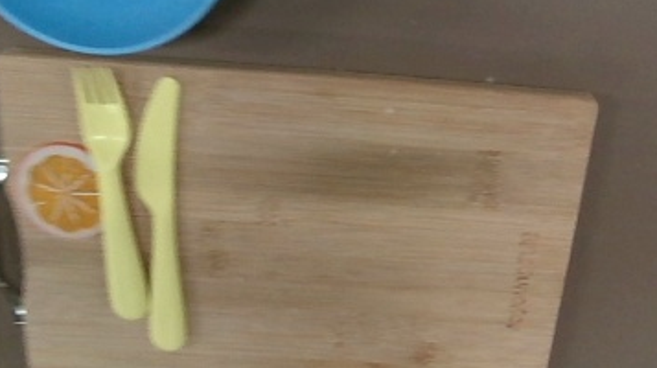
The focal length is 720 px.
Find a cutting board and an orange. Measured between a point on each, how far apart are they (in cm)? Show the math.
Cutting board: at (376, 223), depth ≈ 41.6 cm
Orange: at (57, 190), depth ≈ 40.2 cm
Offset across the image ≈ 18.1 cm
Depth offset = 41.6 - 40.2 = 1.4 cm
Straight-line distance = sqrt(offset across the image^2 + depth offset^2) = sqrt(18.1^2 + 1.4^2) = 18.2 cm
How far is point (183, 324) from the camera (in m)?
0.433
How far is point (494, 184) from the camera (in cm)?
40.9
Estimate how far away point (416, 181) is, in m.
0.407
